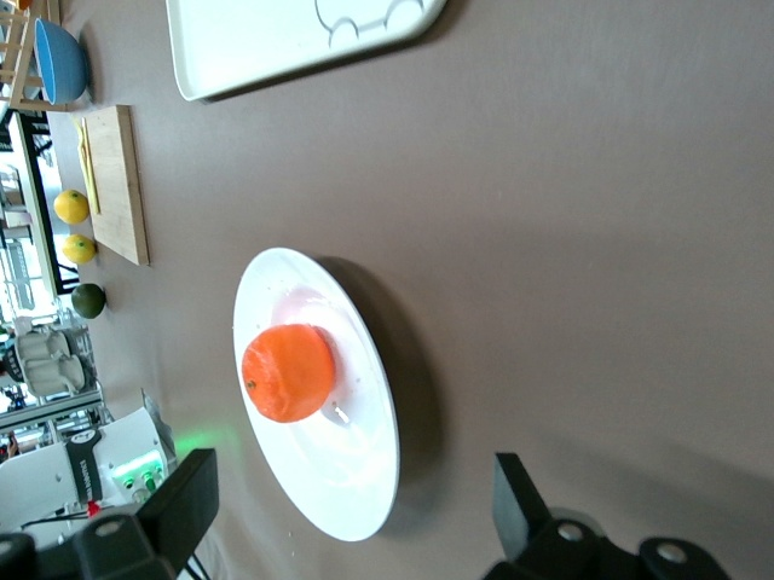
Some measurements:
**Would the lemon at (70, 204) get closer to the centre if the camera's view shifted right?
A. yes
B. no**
B.

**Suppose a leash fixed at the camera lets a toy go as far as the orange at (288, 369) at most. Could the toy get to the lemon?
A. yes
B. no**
B.

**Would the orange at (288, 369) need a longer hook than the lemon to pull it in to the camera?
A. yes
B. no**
B.

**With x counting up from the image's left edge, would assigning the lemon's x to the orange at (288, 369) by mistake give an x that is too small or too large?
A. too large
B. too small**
B.

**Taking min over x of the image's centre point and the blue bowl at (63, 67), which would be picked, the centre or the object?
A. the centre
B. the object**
B.

